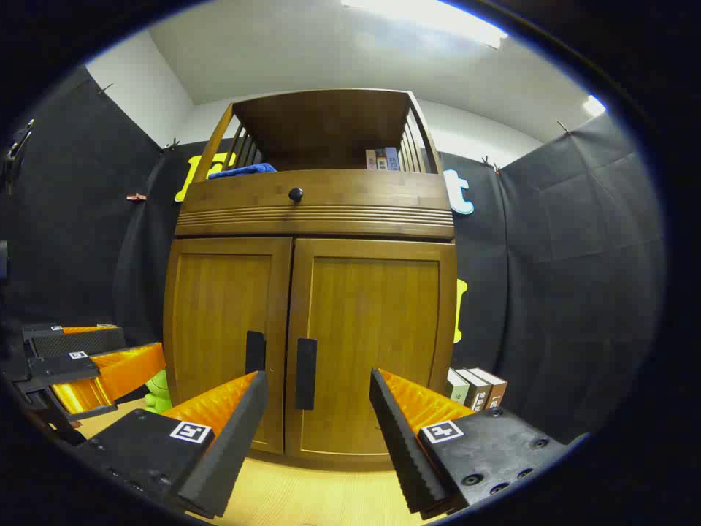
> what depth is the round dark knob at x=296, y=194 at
roughly 38.9 cm
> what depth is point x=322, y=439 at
roughly 32.0 cm
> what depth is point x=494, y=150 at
roughly 119.4 cm
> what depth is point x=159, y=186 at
roughly 79.5 cm
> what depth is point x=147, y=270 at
roughly 74.2 cm
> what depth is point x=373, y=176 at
roughly 42.2 cm
